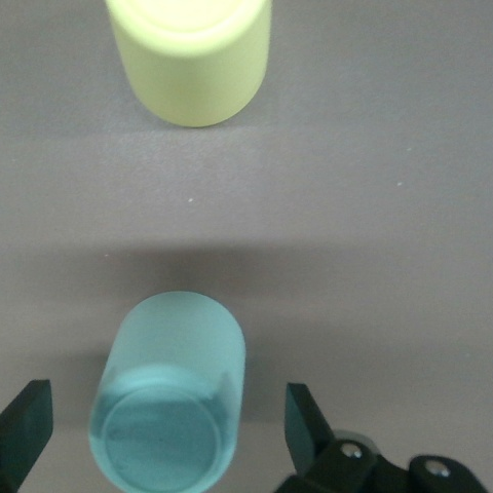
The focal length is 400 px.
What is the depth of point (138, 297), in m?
0.22
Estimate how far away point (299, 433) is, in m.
0.13
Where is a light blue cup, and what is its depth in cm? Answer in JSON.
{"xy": [165, 415], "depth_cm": 13.9}
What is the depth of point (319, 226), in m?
0.22
